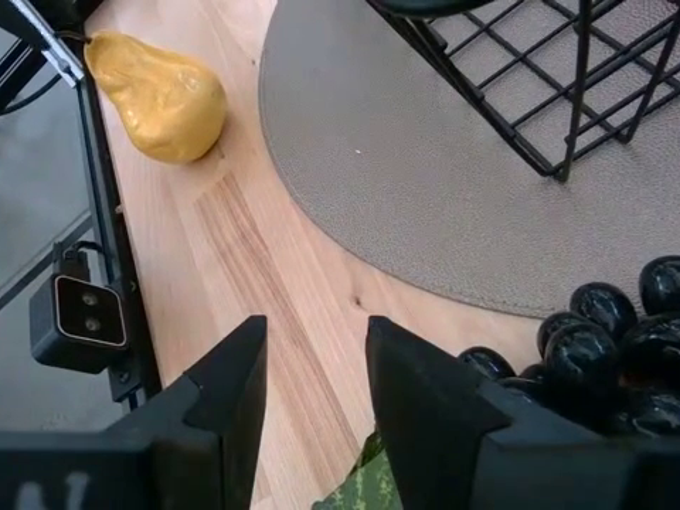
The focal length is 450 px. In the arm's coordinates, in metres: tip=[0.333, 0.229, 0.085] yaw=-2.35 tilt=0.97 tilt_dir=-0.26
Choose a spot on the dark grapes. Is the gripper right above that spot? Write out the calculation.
Dark grapes: pixel (619, 356)
Spot straight below the gripper: (441, 381)
Offset right in the picture: about 0.058 m
Offset up in the picture: about -0.005 m (as if seen from straight overhead; perspective puts the point's pixel above the landing spot)
Picture right, in the arm's axes = (cos(yaw), sin(yaw)) = (cos(-2.35), sin(-2.35)) = (-0.703, -0.711)
Picture up, in the arm's axes = (-sin(yaw), cos(yaw)) = (0.711, -0.703)
Move = offset right * picture right + offset up * picture up = 0.058 * (-0.703, -0.711) + (-0.005) * (0.711, -0.703) = (-0.044, -0.038) m
New position = tip + move = (0.333, 0.229) + (-0.044, -0.038) = (0.289, 0.191) m
Length of the move = sqrt((-0.044)^2 + (-0.038)^2) = 0.058 m
Lined up (within 0.02 m)? 0.058 >= 0.02, so no
